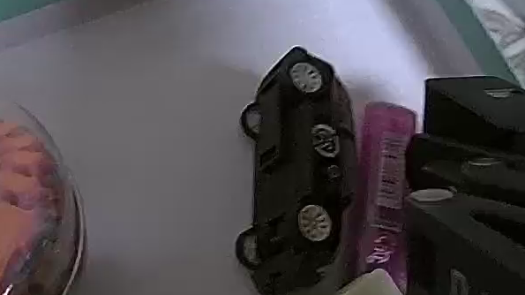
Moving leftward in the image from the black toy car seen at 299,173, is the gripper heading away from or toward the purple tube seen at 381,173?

away from

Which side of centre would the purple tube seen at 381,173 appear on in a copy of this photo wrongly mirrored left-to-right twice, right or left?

right

